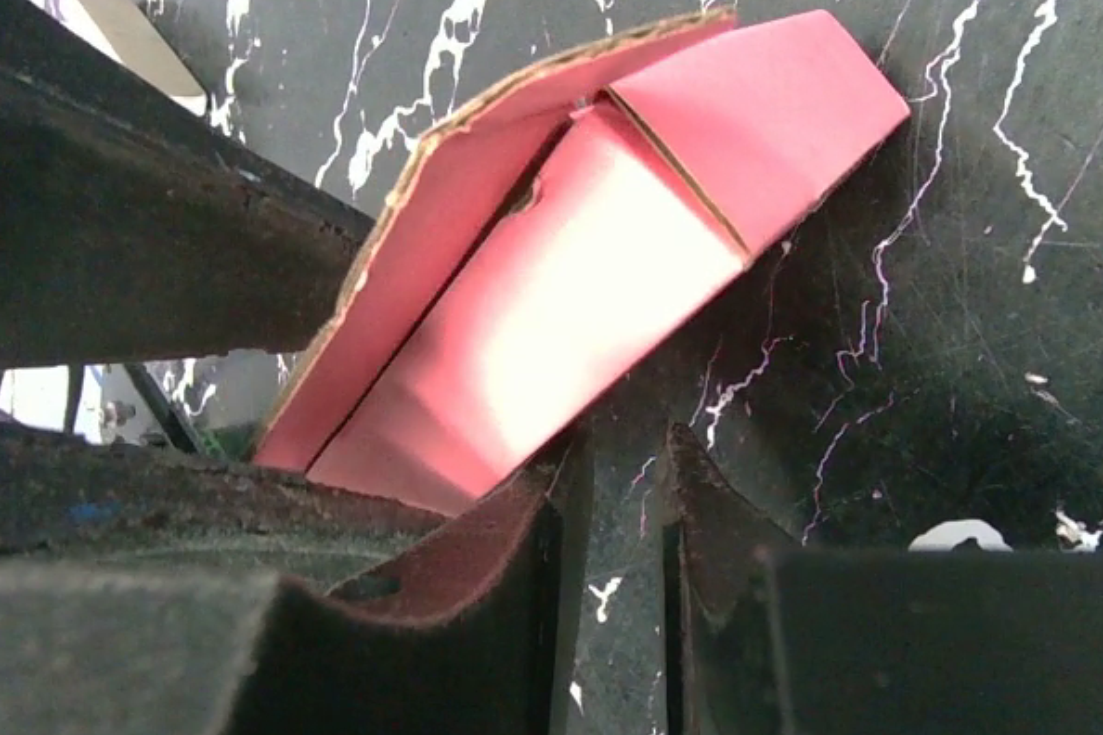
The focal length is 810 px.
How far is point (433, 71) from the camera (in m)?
0.234
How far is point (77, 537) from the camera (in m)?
0.072
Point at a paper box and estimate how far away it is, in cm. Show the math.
Position in the image: (608, 186)
Edges: (444, 122), (644, 353)
Size in the image = √((644 − 444)² + (353 − 122)²) = 306 px
True size ≈ 3.5 cm
Depth = focal length × true size ÷ size in the image = 810 × 3.5 ÷ 306 = 9.3 cm
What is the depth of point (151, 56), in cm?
33.9
